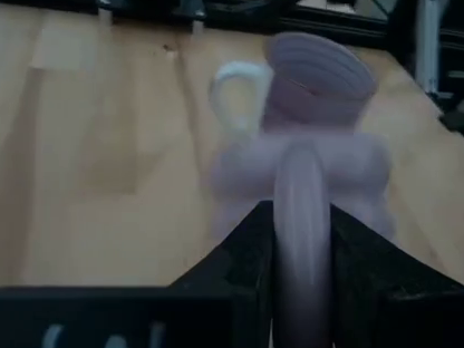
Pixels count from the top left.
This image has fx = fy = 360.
To drag the mug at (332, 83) away from the centre of the photo, which way should it be pulled, left or right?
right
Which way, right or left, should you tell someone standing behind the camera and facing the same way to turn so the mug is straight ahead?
right
